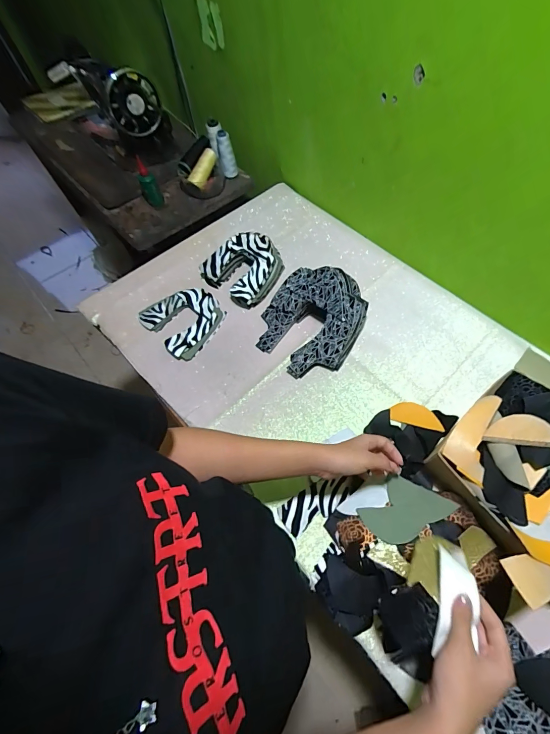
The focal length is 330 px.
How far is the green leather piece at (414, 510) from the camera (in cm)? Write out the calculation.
Endpoints: (430, 489), (380, 540)
Physical size ≈ 10.9 cm
Size in the image = √((430 − 380)² + (540 − 489)²) = 71 px
Depth = focal length × physical size ÷ size in the image = 330 × 10.9 ÷ 71 = 50.7 cm
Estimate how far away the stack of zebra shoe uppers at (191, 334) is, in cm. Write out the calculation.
Endpoints: (166, 350), (217, 301)
Physical size ≈ 15.1 cm
Size in the image = √((217 − 166)² + (350 − 301)²) = 71 px
Depth = focal length × physical size ÷ size in the image = 330 × 15.1 ÷ 71 = 70.2 cm
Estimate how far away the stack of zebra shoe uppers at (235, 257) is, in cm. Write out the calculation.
Endpoints: (215, 288), (267, 236)
Physical size ≈ 16.7 cm
Size in the image = √((267 − 215)² + (288 − 236)²) = 74 px
Depth = focal length × physical size ÷ size in the image = 330 × 16.7 ÷ 74 = 74.5 cm
